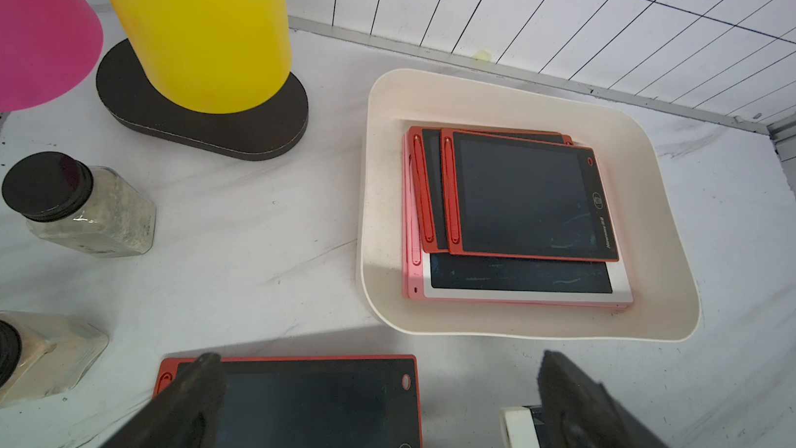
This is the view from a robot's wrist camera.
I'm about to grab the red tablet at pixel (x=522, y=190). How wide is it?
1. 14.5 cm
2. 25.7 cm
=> 1. 14.5 cm
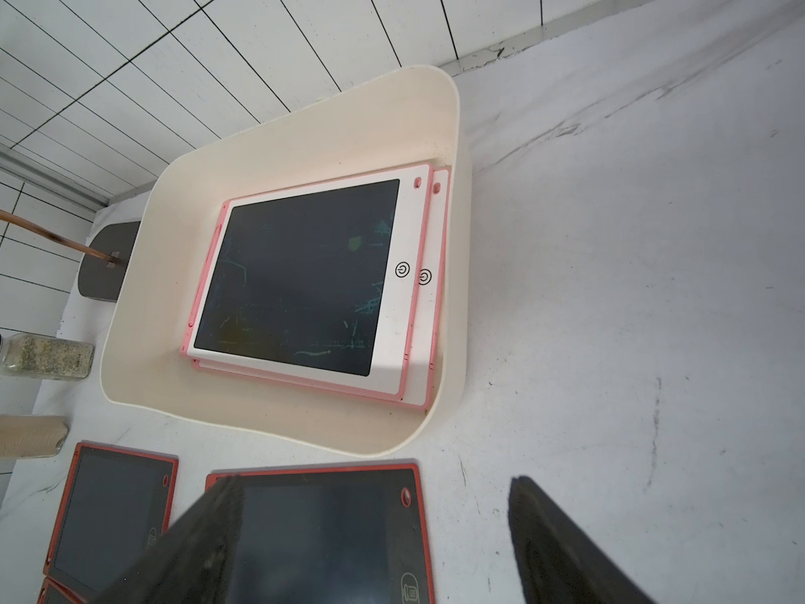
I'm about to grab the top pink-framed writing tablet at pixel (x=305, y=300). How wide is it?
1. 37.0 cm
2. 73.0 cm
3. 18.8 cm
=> 3. 18.8 cm
